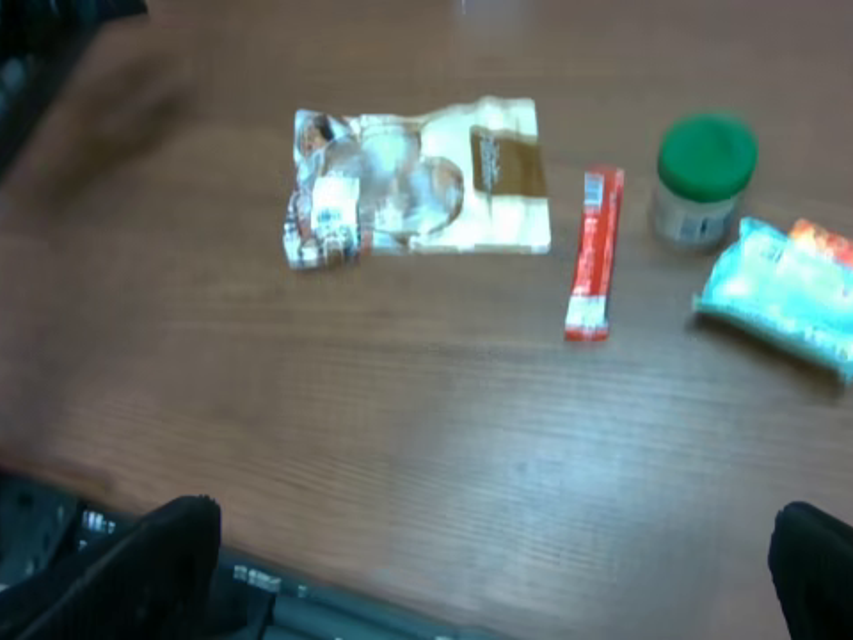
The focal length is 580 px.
The z-distance from the camera to the red stick packet at pixel column 587, row 326 is 44.2 cm.
Measured sideways from the fingers, the position of the white barcode sticker at pixel column 596, row 184 is 8.1 cm to the right.
The lateral offset of the red stick packet at pixel column 587, row 326 from the gripper fingertips is 6.6 cm to the right.
In the camera picture, the jaws need to travel toward the green-lidded jar by going up.
From the hand's current position, the green-lidded jar is to the right.
Only counting the approach direction, the white barcode sticker at pixel column 596, row 184 is forward of the fingertip plane by 42.4 cm.
